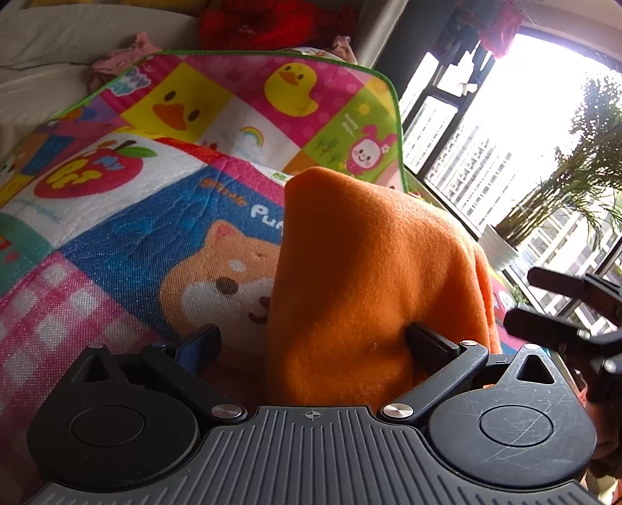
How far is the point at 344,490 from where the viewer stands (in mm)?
39

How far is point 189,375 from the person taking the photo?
7.7cm

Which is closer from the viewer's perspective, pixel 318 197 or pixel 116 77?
pixel 318 197

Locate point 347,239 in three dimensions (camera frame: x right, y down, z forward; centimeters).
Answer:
(1.6, -0.8, 12.8)

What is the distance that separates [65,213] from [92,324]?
0.106 metres

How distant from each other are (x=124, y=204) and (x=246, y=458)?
8.59 inches

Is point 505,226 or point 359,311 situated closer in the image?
point 359,311

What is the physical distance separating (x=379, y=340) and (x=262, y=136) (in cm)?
50.5

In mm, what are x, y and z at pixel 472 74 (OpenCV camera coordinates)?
(1574, -1788, 2112)

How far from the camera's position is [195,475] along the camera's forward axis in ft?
0.131

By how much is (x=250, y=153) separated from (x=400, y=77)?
0.885m

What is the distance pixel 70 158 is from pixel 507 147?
110.93 inches

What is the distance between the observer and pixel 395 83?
1029 millimetres

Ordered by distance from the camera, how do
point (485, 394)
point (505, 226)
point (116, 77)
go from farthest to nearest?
point (505, 226) → point (116, 77) → point (485, 394)

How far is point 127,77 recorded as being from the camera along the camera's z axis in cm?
48.3

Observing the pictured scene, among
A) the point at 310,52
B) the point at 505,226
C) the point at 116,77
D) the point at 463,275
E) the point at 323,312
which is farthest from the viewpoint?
the point at 505,226

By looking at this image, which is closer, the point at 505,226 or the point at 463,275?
the point at 463,275

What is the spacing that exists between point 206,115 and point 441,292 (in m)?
0.570

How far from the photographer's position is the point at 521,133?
1.869 m

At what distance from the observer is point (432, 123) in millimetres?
2734

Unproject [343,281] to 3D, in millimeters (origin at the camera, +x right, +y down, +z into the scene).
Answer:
(13, 10, 122)

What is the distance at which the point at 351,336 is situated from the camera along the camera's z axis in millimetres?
117

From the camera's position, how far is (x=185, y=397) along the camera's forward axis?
0.221 ft
